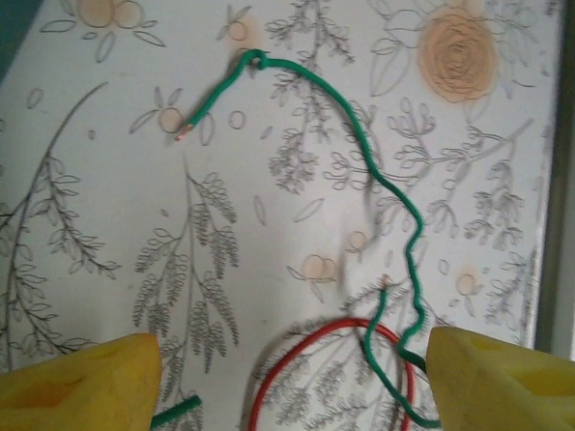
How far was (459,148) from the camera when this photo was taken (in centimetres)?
15.8

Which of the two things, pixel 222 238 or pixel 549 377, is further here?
pixel 222 238

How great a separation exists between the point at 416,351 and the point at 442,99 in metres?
0.105

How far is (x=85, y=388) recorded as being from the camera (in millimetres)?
66

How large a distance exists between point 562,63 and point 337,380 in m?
0.174

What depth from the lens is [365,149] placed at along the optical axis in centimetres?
14.5

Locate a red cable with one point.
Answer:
(298, 347)

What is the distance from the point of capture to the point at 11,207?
116mm

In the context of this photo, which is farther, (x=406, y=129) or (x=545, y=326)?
(x=545, y=326)

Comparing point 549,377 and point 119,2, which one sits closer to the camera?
point 549,377

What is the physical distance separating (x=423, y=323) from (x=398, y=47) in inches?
4.43

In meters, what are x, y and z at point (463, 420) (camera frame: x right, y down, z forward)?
(0.036, 0.042, 0.077)

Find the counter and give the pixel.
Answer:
[119, 222]

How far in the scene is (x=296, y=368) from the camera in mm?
142

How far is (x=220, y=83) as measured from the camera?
131 mm

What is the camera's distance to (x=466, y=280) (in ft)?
0.528

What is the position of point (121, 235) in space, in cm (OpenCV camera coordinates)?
(-5.5, 0.7, 12.5)

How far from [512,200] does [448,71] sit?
6.3 centimetres

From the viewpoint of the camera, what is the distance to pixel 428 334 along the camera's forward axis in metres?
0.157
